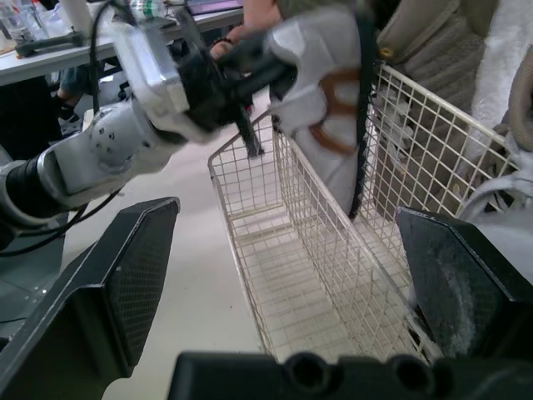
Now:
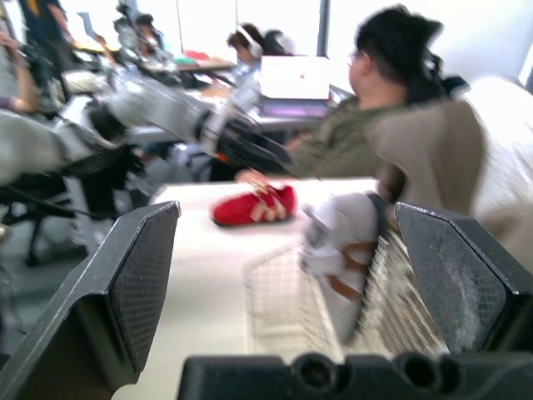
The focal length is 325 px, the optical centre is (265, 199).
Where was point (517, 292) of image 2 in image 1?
on the gripper
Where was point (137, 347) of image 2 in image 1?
on the gripper
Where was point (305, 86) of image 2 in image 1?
out of view
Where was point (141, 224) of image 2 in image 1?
on the gripper
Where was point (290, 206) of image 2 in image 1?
hidden
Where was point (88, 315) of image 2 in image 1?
on the gripper
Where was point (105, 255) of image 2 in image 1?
on the gripper
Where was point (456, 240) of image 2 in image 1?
on the gripper
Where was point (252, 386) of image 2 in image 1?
on the gripper
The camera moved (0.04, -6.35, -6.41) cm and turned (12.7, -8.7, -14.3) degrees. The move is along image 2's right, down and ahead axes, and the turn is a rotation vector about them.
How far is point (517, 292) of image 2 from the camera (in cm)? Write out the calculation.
Same point in image 1: it moves with the camera, so can't triangulate
Depth by eye ~ 5.8 cm
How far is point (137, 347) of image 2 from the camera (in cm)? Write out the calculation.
Same point in image 1: it moves with the camera, so can't triangulate
Depth by eye ~ 7.0 cm
